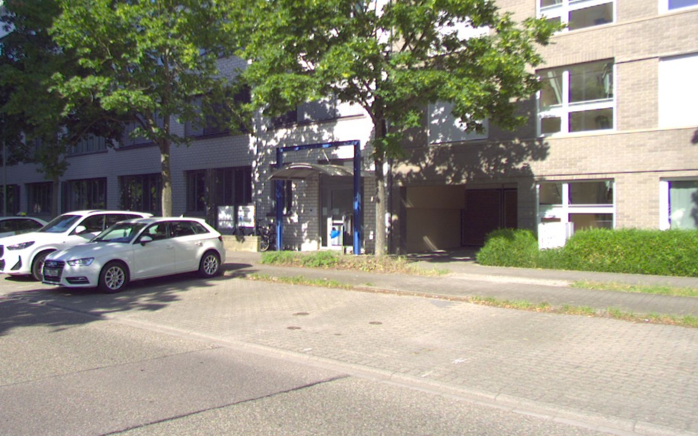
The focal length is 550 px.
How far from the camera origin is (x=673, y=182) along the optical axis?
1561cm

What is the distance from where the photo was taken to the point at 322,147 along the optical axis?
2128cm

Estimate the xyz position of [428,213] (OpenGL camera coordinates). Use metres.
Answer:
(2.97, 0.17, -21.85)

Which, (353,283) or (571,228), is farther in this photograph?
(571,228)

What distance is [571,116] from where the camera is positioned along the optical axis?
17.5 m

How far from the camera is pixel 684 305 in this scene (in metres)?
8.60

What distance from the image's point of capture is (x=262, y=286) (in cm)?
1095

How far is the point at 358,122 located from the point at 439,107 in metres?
3.07

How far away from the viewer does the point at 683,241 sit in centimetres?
1253

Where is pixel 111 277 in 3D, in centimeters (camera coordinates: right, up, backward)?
(-467, -114, -1038)

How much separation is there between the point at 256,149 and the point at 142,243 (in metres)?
12.6

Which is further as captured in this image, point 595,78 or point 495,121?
point 595,78

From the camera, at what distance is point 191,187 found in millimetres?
26431

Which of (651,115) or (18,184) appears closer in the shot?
(651,115)

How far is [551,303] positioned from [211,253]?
7.30 metres

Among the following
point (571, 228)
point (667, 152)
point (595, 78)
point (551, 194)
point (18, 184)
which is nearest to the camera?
point (571, 228)

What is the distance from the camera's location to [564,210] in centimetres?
1686

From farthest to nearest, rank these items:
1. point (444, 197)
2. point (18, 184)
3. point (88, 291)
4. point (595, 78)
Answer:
point (18, 184)
point (444, 197)
point (595, 78)
point (88, 291)

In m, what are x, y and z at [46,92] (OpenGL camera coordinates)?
(-9.32, 3.76, -15.96)

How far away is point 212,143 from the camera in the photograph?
971 inches

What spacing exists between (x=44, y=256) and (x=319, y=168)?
463 inches

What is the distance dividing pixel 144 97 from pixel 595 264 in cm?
1221

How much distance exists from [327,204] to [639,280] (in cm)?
1217
